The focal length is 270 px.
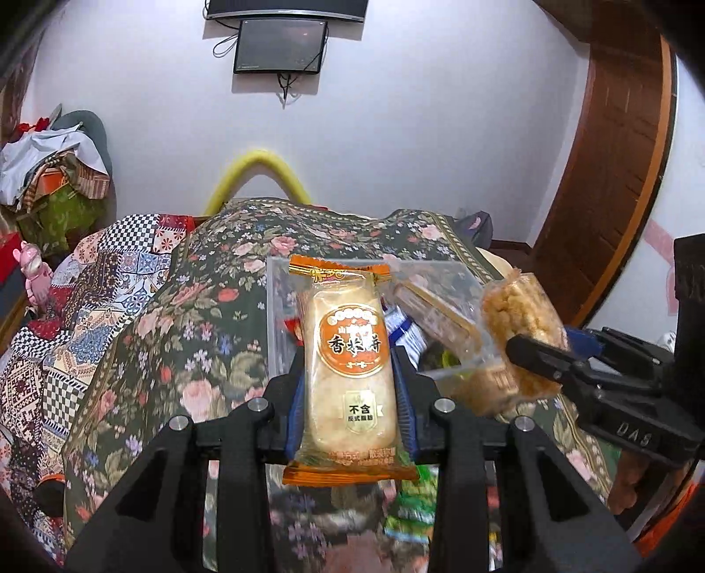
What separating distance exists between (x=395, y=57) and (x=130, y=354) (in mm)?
1502

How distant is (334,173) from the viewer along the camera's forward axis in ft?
4.40

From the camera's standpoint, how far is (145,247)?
63.4cm

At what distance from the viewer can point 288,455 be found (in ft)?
0.22

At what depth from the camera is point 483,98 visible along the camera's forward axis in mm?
1168

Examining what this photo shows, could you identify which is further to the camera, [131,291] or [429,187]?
[429,187]

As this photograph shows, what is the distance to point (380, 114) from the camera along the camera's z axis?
1176 mm

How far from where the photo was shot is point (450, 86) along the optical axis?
1.11 meters

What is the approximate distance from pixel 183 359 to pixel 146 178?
1.37 meters

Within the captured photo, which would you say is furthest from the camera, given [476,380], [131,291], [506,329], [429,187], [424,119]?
[429,187]

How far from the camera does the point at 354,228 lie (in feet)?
2.18

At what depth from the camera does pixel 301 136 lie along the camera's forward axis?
117.2cm

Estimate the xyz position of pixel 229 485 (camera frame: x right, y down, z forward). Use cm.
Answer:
(-3.0, 4.8, 4.7)

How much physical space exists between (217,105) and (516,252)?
234.4 centimetres

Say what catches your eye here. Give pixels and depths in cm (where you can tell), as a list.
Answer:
- yellow arch (258, 158): 117.4 cm
- wooden door (616, 176)
- floral cloth (184, 335): 26.3 cm
- orange rice cracker pack (348, 375): 9.6 cm
- clear plastic box (281, 317)

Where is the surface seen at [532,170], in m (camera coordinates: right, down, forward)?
(1.329, -0.844, 1.553)

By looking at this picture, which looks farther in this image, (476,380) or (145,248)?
(145,248)

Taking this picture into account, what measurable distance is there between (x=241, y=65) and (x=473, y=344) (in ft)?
4.29
